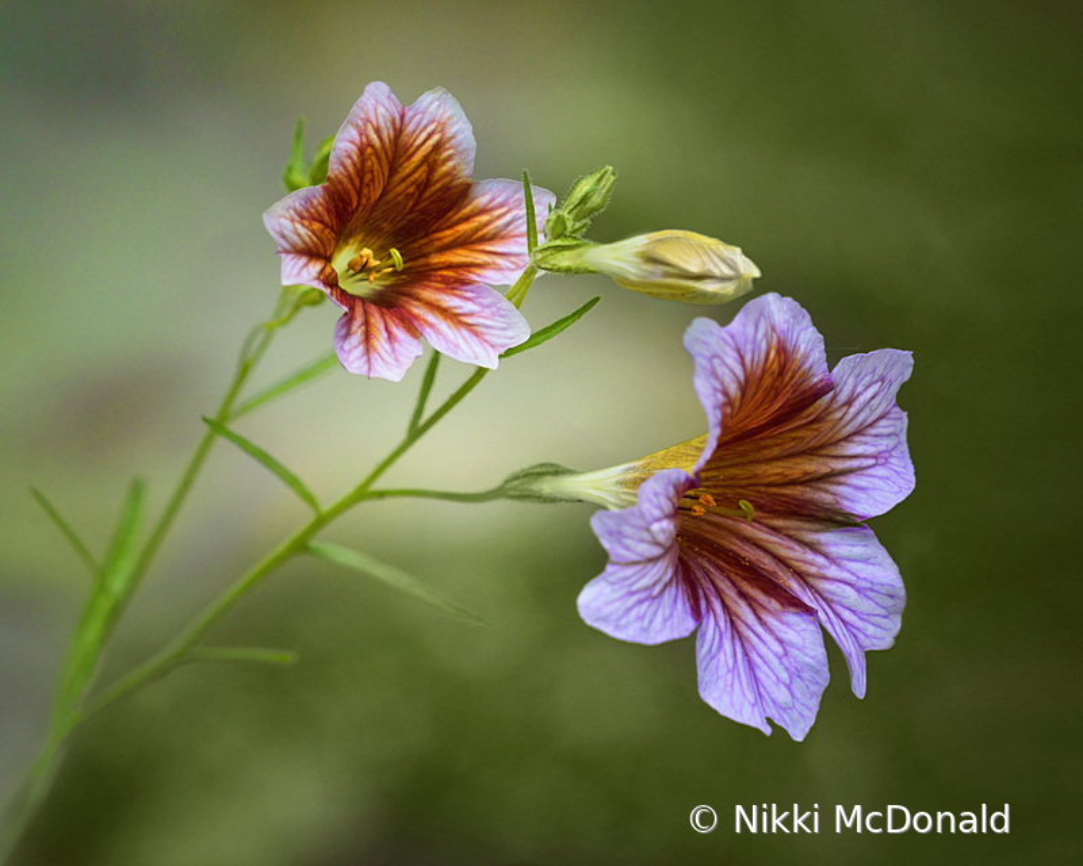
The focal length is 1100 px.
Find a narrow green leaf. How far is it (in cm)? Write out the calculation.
Position in the image: (103, 601)
Edge pixels: (60, 715), (144, 485)
Size in pixels = √((144 - 60)² + (715 - 485)²) = 245 px
True size ≈ 4.1 cm
Depth = focal length · true size / size in pixels = 1100 · 4.1 / 245 = 18.4 cm
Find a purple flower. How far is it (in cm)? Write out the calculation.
Position in the image: (765, 518)
Edge pixels: (724, 713), (810, 320)
Size in pixels = √((810 - 724)² + (713 - 320)²) = 402 px
True size ≈ 5.4 cm
Depth = focal length · true size / size in pixels = 1100 · 5.4 / 402 = 14.8 cm
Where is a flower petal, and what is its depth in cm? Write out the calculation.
Position in the image: (758, 651)
Edge pixels: (705, 559), (804, 736)
Size in pixels = √((804 - 705)² + (736 - 559)²) = 203 px
True size ≈ 2.7 cm
Depth = focal length · true size / size in pixels = 1100 · 2.7 / 203 = 14.6 cm
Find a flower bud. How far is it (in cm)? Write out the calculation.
Position in the image: (672, 265)
Edge pixels: (566, 255), (758, 275)
Size in pixels = √((758 - 566)² + (275 - 255)²) = 193 px
True size ≈ 2.6 cm
Depth = focal length · true size / size in pixels = 1100 · 2.6 / 193 = 14.8 cm
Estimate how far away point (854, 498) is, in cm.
15.2
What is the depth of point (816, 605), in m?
0.15
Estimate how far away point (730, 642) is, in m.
0.14
